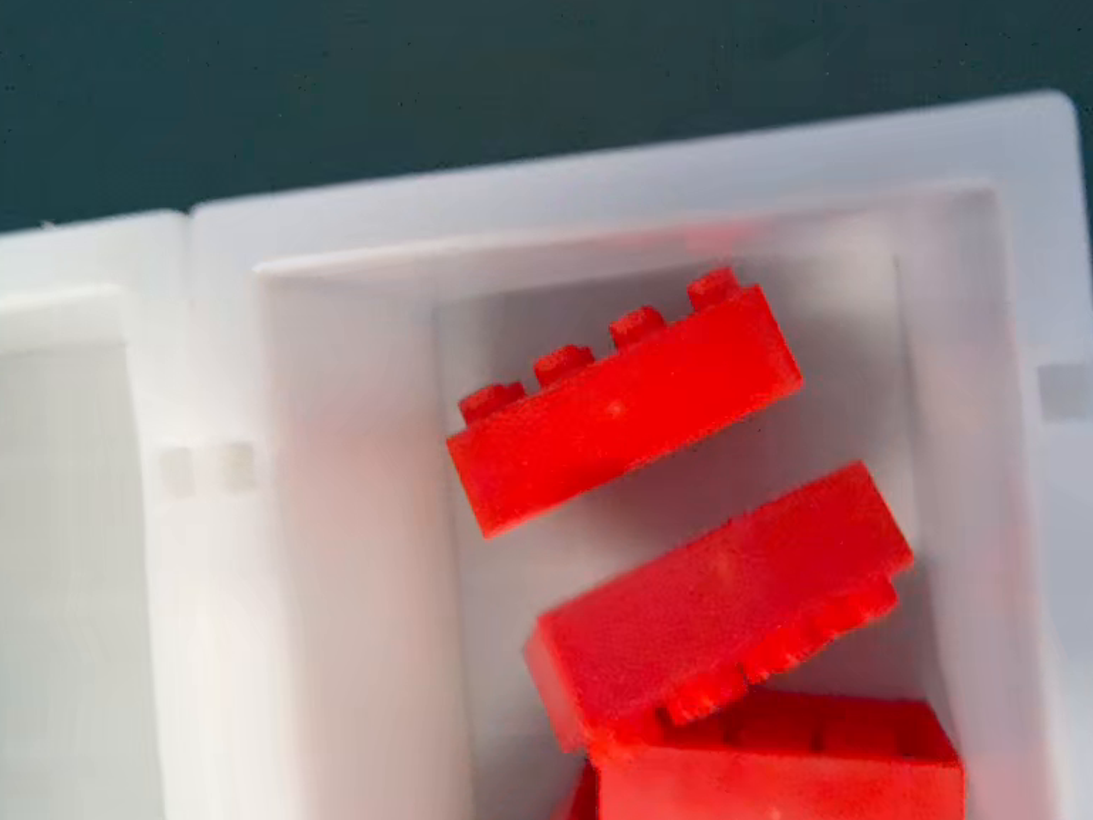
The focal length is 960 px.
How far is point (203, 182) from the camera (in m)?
0.22
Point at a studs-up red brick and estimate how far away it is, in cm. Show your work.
Position in the image: (695, 373)
Edge pixels: (461, 478), (775, 321)
Size in pixels = sqrt((775 - 461)^2 + (478 - 321)^2) = 351 px
Physical size ≈ 6.0 cm
Distance = focal length * physical size / size in pixels = 960 * 6.0 / 351 = 16.4 cm
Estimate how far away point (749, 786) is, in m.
0.17
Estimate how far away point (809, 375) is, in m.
0.20
